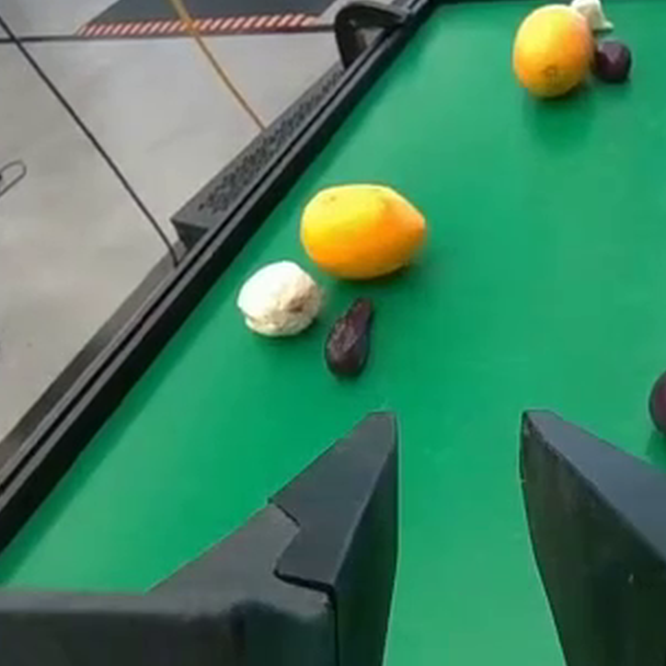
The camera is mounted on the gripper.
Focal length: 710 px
Question: I need the width of the whitish bulb seen at x=279, y=299. I need it in centimeters.
Answer: 4.6

